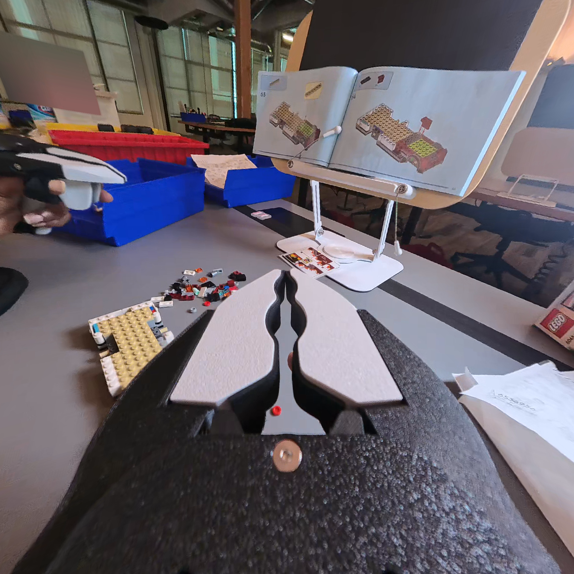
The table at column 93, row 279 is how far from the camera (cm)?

Estimated at 35.7 centimeters.

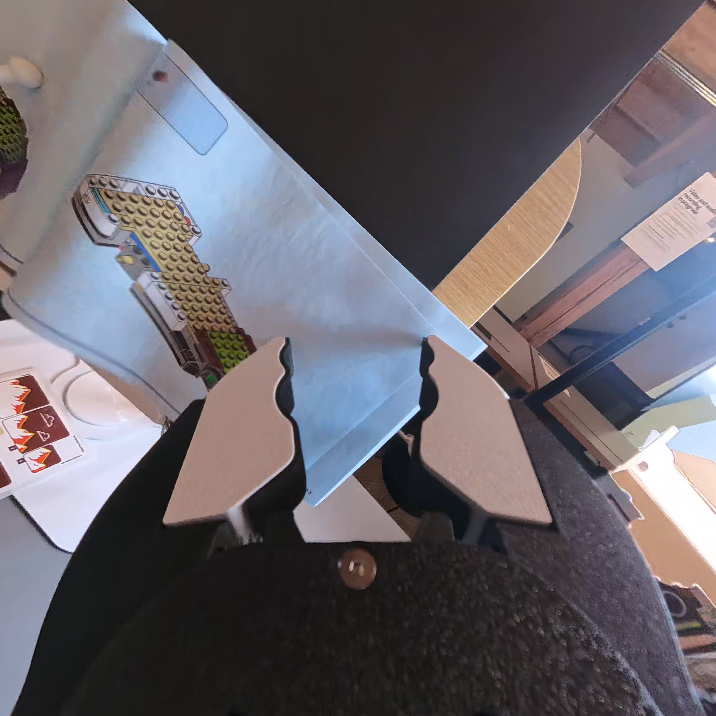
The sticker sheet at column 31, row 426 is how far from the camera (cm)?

Estimated at 23.8 centimeters.

